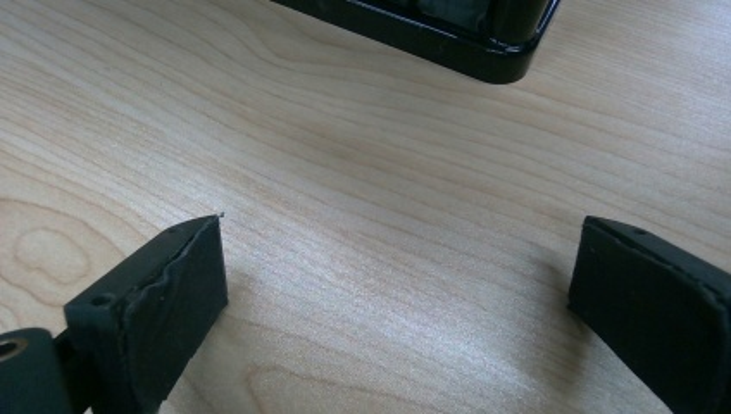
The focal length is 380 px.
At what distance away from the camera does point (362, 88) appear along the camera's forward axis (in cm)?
13.0

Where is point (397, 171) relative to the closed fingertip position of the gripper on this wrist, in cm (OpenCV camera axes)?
(0.1, -1.7, 0.2)

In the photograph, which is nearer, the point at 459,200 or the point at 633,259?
the point at 633,259

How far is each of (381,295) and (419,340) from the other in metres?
0.014

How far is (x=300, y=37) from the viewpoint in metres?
0.143

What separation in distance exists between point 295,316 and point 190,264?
3.4 centimetres

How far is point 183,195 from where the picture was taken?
0.112 metres

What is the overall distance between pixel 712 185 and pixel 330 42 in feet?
0.438

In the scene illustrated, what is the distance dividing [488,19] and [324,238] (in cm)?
8.8

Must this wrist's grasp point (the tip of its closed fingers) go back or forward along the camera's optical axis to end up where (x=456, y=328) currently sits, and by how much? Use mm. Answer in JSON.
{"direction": "back", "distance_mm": 19}

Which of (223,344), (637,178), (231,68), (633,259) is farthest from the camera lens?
(231,68)

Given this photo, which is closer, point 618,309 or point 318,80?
point 618,309

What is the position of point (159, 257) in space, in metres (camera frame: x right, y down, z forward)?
(-0.036, 0.009, 0.065)

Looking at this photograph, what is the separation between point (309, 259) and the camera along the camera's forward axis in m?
0.102

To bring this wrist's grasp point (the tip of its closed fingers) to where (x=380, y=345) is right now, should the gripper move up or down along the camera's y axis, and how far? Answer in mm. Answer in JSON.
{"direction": "down", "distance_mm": 28}

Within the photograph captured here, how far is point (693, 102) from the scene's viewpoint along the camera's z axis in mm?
126

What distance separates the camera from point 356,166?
11.6 centimetres

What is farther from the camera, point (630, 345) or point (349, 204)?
point (349, 204)

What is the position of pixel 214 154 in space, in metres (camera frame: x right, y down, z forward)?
(-0.048, -0.017, 0.119)

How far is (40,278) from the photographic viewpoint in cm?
10.2

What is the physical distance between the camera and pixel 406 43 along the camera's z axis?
5.36 inches

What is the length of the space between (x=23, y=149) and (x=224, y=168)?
68 millimetres

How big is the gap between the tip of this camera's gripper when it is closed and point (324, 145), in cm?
3.4

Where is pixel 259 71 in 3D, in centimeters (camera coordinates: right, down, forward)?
(-3.8, -4.9, 13.5)

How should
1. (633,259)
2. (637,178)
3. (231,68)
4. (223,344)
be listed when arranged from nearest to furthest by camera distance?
(633,259)
(223,344)
(637,178)
(231,68)

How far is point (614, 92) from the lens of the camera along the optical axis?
12.9 cm
